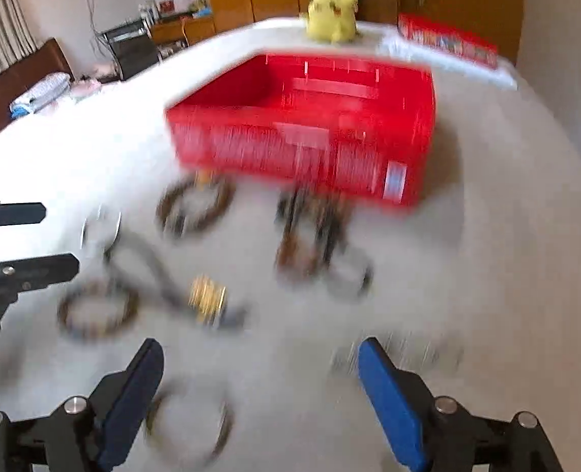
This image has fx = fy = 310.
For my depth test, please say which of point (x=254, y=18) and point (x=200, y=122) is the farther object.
point (x=254, y=18)
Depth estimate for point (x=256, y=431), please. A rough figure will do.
14 centimeters
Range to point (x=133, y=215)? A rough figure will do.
26 centimeters
